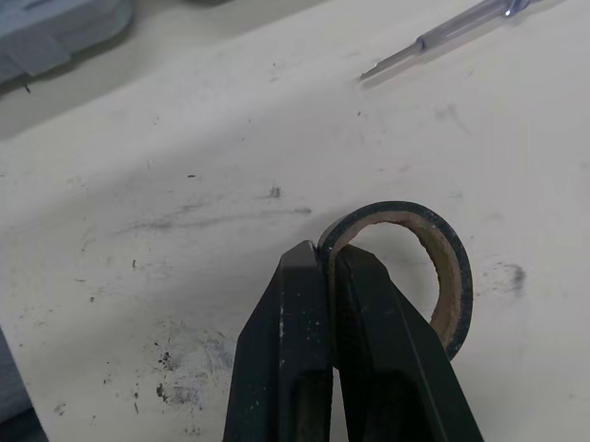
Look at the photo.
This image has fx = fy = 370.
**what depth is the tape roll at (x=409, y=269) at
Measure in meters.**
0.108

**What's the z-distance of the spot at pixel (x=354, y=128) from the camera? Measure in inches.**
4.6

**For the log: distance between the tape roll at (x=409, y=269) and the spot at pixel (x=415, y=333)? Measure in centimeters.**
4.5

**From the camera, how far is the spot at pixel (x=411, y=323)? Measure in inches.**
2.6

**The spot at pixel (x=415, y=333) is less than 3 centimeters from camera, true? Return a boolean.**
False

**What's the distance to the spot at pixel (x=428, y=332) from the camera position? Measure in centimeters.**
6.6

